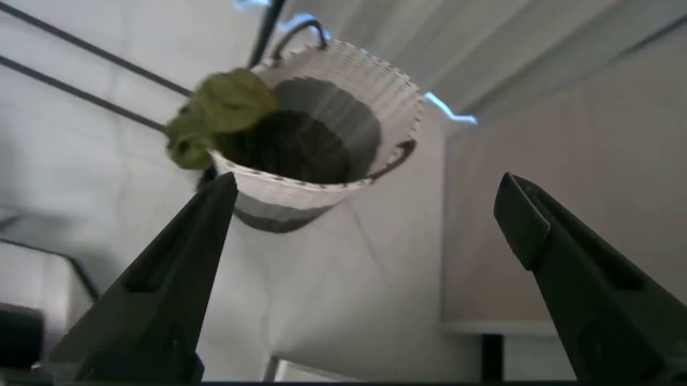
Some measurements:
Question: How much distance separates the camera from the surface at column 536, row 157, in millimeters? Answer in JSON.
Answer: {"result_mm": 1151}

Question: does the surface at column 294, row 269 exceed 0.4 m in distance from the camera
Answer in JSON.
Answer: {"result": true}

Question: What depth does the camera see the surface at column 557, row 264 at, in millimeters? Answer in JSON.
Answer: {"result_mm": 151}

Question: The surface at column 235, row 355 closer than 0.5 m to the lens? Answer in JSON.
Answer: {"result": false}

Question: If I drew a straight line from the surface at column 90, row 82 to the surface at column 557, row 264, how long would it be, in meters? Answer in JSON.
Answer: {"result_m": 1.155}

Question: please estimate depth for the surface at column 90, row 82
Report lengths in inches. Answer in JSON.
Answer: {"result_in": 36.9}

